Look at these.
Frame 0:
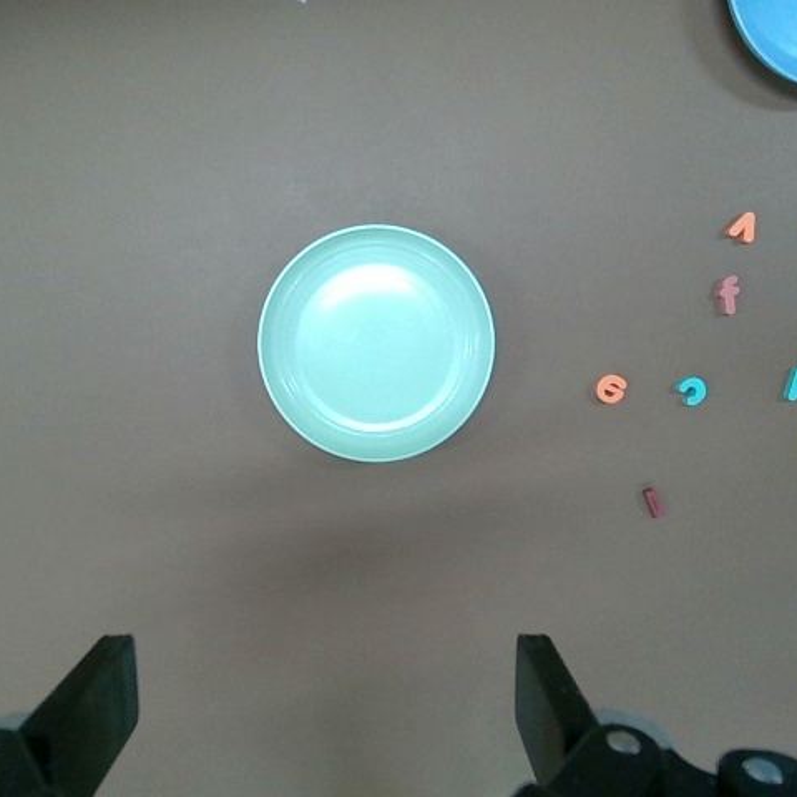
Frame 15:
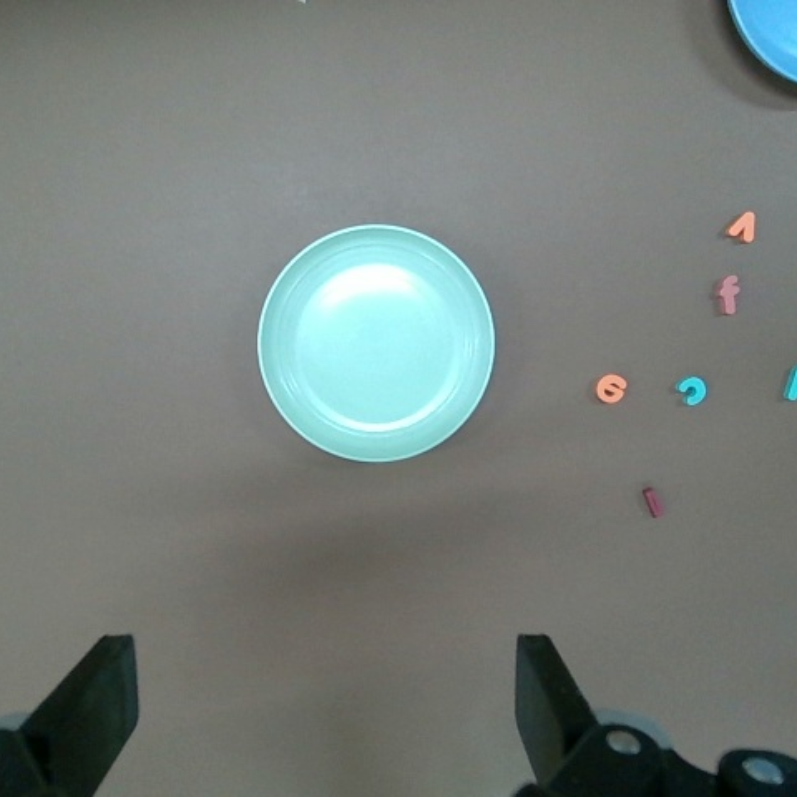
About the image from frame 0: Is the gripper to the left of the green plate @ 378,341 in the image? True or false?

true

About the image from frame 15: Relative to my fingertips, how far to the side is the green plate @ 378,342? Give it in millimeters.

right: 17

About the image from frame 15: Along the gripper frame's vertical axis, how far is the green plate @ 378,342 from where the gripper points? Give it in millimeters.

up: 82

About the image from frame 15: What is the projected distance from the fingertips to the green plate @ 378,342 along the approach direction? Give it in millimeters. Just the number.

401

